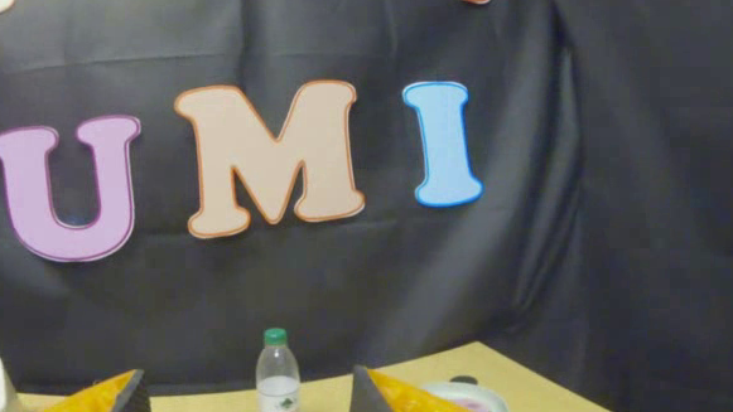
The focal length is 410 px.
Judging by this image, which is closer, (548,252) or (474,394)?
(474,394)

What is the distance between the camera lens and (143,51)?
64.0 cm

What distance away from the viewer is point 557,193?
0.942 metres

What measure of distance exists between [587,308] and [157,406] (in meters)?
1.039

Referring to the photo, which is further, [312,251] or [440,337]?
[440,337]

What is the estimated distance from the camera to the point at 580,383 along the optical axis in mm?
948

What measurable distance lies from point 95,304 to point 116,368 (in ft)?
0.542

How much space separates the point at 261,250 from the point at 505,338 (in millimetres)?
657

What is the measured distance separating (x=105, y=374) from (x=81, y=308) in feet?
0.575

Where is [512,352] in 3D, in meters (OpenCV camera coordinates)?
(0.404, 0.417, 0.968)

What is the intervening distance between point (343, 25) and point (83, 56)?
1.711 ft

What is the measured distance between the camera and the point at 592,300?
0.947m

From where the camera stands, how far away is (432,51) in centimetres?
84.5

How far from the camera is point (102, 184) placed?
0.629 meters

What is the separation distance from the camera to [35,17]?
0.547 meters

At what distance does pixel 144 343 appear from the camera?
0.670m

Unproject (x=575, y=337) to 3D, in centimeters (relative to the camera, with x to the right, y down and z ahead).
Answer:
(60.7, 39.2, 98.4)

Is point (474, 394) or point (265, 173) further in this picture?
point (265, 173)

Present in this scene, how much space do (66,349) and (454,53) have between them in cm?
110.1

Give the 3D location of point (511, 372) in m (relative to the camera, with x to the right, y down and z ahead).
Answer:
(0.307, 0.360, 0.719)

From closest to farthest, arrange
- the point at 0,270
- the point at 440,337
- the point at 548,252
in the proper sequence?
the point at 0,270 < the point at 440,337 < the point at 548,252

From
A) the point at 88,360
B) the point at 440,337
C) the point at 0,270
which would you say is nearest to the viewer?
the point at 0,270

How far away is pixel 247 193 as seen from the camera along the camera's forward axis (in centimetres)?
72.5
